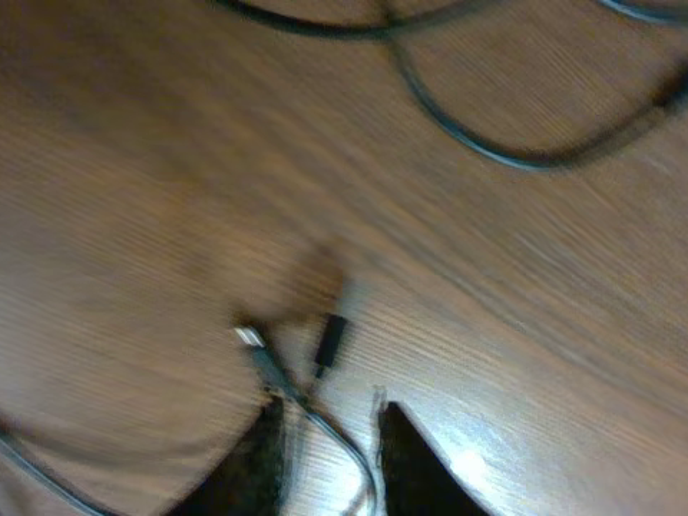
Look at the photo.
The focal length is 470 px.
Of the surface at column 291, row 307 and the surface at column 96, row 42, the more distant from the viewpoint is the surface at column 291, row 307.
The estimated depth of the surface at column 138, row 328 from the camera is 14.4 cm.
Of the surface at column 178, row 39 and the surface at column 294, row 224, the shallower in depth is the surface at column 178, row 39.
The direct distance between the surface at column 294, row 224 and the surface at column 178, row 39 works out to 6.1 cm.
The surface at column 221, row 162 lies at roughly 13.8 cm from the camera.
